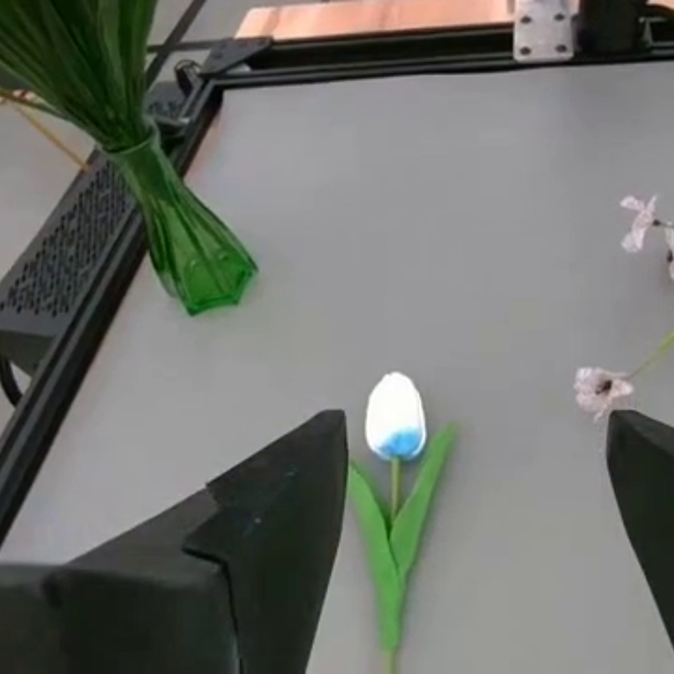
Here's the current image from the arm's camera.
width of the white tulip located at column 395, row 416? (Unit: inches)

1.3

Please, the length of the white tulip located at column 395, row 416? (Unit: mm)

49

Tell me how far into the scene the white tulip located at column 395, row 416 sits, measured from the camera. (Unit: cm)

32.4

